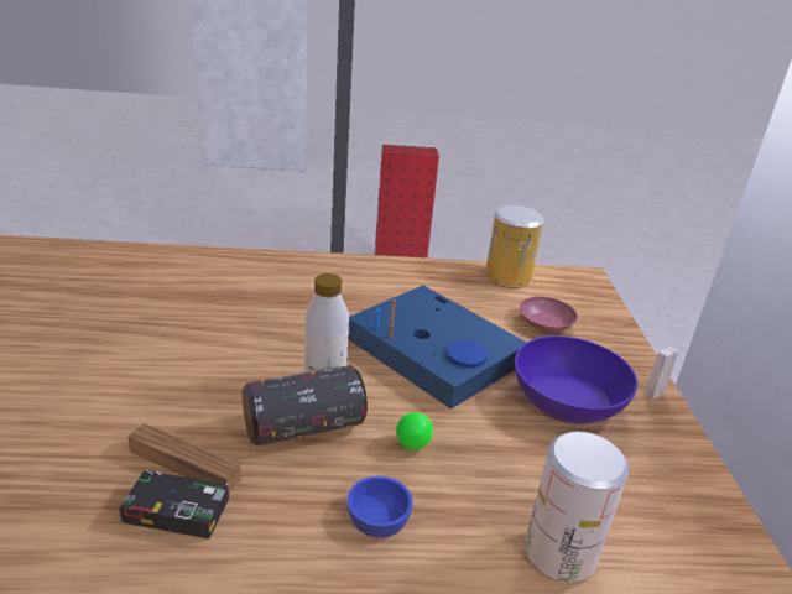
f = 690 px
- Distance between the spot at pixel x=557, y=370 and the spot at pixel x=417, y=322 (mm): 188 mm
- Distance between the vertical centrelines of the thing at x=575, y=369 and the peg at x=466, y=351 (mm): 129 mm
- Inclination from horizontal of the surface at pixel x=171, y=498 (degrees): 0 deg
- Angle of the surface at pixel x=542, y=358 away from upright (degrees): 33 deg
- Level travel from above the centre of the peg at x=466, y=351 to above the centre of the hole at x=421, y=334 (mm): 68 mm
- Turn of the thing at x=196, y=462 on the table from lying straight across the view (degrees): 25 deg
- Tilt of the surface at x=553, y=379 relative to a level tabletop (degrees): 0 deg
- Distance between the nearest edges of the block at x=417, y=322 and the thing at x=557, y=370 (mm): 9 mm
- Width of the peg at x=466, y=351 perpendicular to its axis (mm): 49 mm
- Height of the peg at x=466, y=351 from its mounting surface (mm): 6 mm
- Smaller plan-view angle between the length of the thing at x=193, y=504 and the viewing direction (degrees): 84 deg
